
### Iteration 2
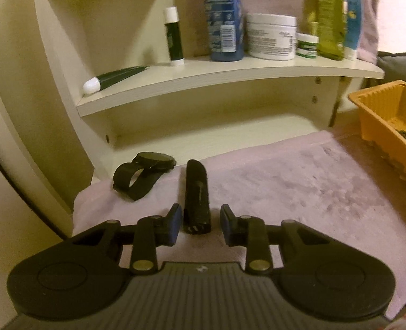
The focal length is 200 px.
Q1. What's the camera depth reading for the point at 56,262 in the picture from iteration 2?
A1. 5.1 cm

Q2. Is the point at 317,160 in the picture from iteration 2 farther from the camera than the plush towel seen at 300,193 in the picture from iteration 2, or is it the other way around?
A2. The point at 317,160 in the picture from iteration 2


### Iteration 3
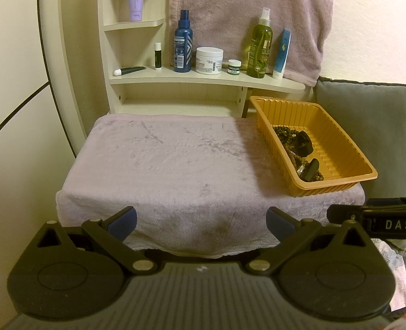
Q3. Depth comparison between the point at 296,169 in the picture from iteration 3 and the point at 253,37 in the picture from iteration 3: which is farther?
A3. The point at 253,37 in the picture from iteration 3

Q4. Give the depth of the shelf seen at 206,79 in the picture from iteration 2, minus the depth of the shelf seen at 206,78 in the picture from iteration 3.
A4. -23.2 cm

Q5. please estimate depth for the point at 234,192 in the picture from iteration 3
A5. 31.4 cm

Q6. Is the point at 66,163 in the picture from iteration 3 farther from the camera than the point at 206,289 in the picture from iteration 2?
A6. Yes

